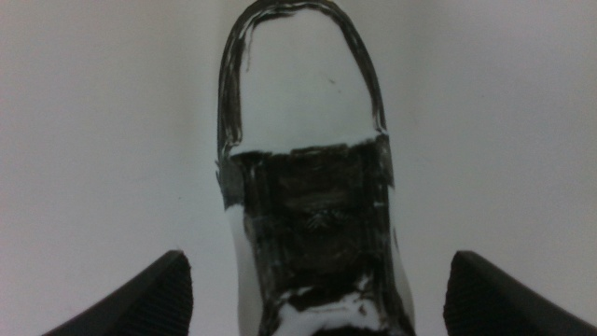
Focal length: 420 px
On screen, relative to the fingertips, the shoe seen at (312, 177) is higher.
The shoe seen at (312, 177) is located 3.2 centimetres from the end effector's fingertips.
